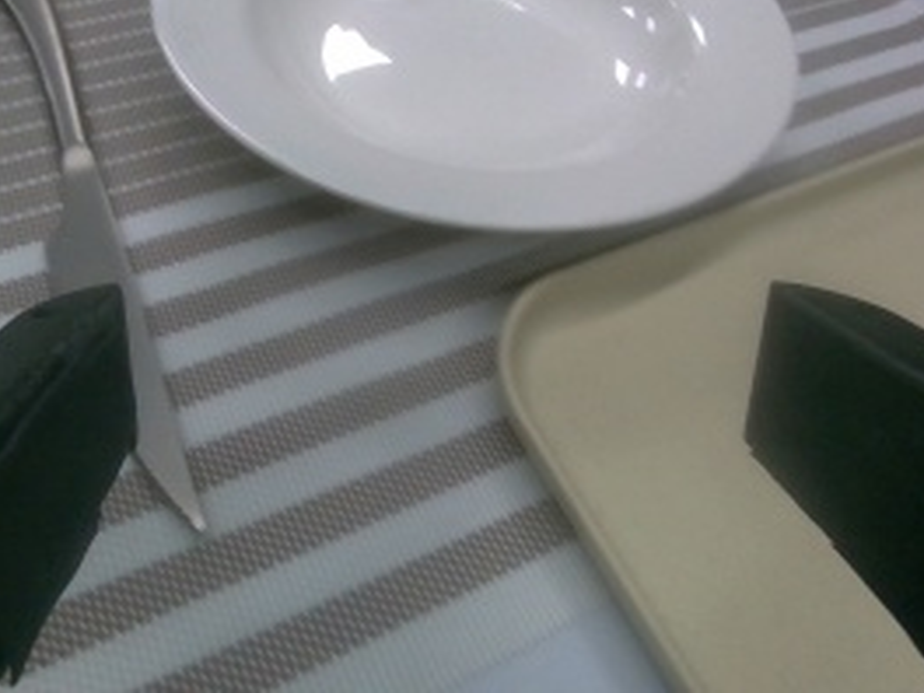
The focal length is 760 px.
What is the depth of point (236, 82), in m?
0.223
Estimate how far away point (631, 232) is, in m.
0.232
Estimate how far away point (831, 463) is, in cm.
8.0
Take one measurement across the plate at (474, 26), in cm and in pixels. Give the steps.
Physical size ≈ 20.4 cm
Opposite edges: (162, 42), (792, 42)
Size in the image = 792 − 162 = 630 px
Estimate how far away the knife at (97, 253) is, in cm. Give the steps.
Physical size ≈ 2.1 cm
Opposite edges: (50, 268), (124, 246)
Size in the image = √((124 − 50)² + (268 − 246)²) = 77 px
Depth = focal length × physical size ÷ size in the image = 760 × 2.1 ÷ 77 = 20.7 cm
